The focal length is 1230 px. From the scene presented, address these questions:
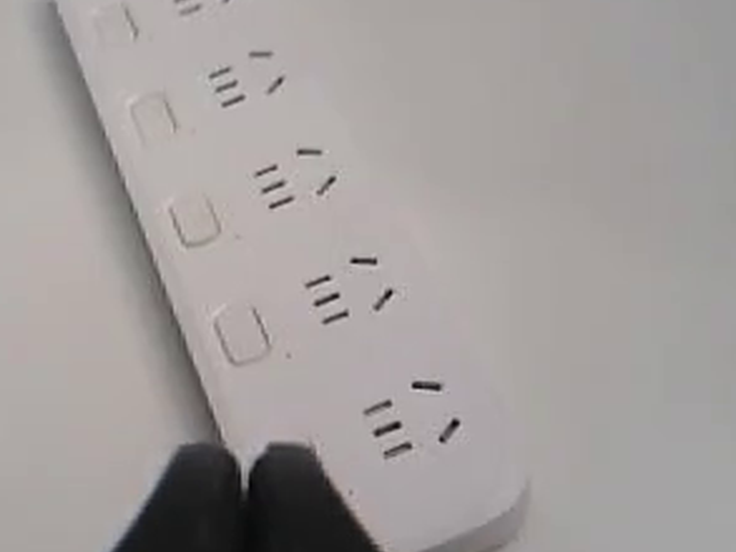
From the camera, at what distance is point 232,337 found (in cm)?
34.1

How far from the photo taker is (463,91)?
41.0 cm

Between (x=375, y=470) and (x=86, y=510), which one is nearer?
(x=375, y=470)

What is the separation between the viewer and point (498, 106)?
1.331 ft

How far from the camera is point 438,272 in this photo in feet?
1.239

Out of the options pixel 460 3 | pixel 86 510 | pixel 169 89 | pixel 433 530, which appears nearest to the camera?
pixel 433 530

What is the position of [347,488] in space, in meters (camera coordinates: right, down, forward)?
(-0.005, 0.054, 0.317)

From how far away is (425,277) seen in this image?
0.346 metres

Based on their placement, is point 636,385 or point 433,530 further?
point 636,385

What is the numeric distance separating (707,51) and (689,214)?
0.202 feet

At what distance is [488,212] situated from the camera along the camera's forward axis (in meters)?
0.386

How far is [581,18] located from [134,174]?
158mm

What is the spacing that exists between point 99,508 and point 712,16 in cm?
24.9

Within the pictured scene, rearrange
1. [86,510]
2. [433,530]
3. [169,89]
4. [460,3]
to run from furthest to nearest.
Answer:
1. [460,3]
2. [169,89]
3. [86,510]
4. [433,530]

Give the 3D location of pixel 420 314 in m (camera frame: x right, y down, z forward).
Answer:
(0.014, 0.011, 0.341)

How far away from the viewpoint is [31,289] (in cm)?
38.6

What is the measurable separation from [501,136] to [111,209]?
0.128 meters

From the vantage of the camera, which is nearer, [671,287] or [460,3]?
[671,287]

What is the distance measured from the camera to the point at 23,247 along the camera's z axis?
39.4 cm

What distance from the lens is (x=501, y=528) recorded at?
12.61 inches

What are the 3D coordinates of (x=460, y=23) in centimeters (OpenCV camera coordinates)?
(3.1, -8.6, 42.4)

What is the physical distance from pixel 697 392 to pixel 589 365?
0.095 feet
